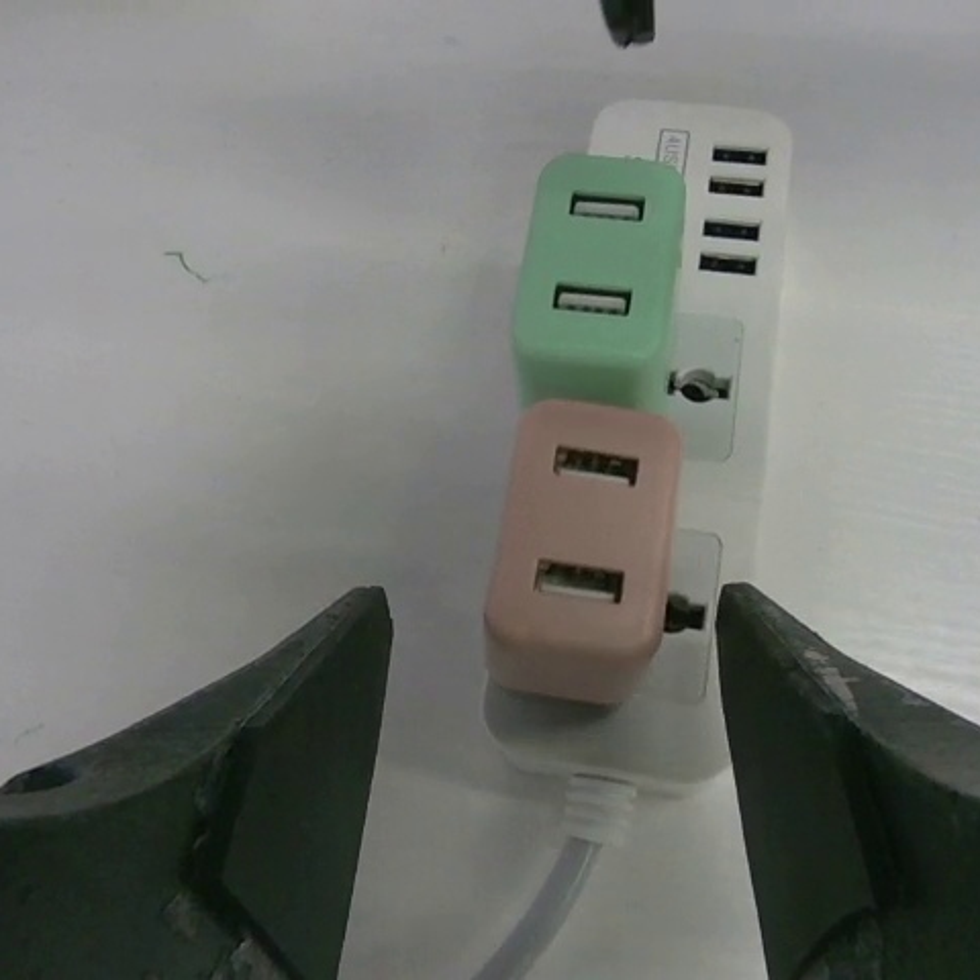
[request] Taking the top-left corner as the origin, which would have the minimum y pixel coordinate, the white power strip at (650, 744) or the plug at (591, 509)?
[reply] the plug
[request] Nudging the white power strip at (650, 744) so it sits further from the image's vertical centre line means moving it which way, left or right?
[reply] right
